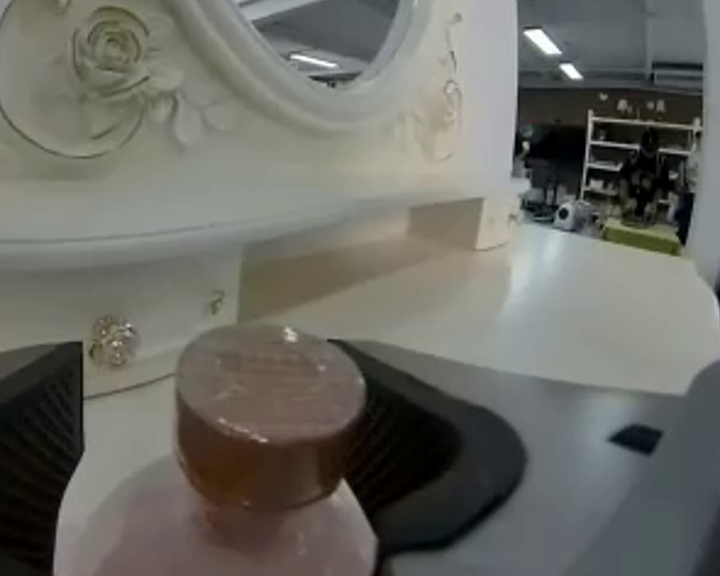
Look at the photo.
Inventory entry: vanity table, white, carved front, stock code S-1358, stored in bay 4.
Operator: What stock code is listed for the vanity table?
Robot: The stock code listed is S-1358.
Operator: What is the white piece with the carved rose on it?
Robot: It is a white dressing table with a mirror.
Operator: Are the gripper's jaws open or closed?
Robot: Open, with the bottle between them.
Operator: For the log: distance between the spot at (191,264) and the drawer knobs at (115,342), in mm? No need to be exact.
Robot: 55mm
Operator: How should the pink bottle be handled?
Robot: Grip it gently and keep it upright.
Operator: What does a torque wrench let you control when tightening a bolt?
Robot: How much twisting force is applied.
